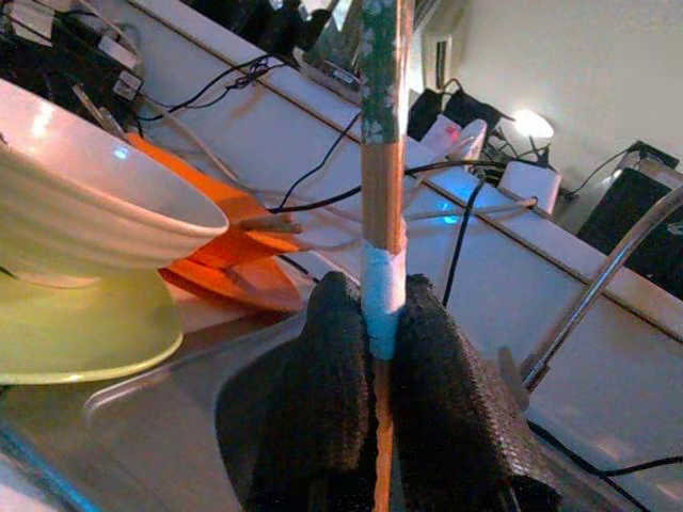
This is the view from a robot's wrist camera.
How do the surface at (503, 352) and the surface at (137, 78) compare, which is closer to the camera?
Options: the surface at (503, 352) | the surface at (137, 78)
the surface at (503, 352)
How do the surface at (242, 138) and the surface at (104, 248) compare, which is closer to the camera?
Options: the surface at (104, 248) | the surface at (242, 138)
the surface at (104, 248)
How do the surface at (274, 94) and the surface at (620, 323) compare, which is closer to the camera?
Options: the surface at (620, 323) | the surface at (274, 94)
the surface at (620, 323)
